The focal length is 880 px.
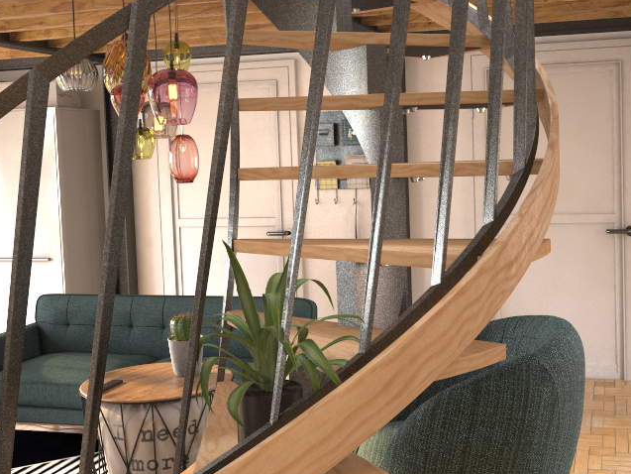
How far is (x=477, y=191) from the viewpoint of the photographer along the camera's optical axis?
6.08 metres

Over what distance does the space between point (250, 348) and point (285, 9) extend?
1.71m

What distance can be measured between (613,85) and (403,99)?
3.39 metres

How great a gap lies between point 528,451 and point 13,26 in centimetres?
391

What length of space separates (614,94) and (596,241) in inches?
39.2

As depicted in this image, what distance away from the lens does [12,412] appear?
6.46 feet

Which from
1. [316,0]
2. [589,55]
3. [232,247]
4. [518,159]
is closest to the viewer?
[518,159]

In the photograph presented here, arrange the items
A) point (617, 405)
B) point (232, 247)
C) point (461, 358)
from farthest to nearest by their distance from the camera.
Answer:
point (617, 405) > point (232, 247) > point (461, 358)

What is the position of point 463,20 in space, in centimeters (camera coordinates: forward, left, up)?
(211, -36, 53)

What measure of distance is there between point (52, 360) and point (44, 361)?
0.14ft

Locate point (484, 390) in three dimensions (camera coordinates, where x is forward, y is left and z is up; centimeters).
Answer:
(285, -55, -50)

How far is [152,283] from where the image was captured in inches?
277

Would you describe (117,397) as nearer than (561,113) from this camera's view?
Yes

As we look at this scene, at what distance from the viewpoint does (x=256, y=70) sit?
21.4ft

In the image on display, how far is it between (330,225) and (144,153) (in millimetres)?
2622

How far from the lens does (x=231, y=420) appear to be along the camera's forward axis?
2.45 metres

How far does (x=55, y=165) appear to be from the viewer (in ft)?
21.4

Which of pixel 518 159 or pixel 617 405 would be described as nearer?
pixel 518 159

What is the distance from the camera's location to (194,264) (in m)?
6.88

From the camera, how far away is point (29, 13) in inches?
186

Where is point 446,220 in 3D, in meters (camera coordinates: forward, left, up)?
(2.09, -0.31, 0.04)

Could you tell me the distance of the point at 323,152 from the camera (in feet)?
21.1

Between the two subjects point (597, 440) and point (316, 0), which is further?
point (597, 440)
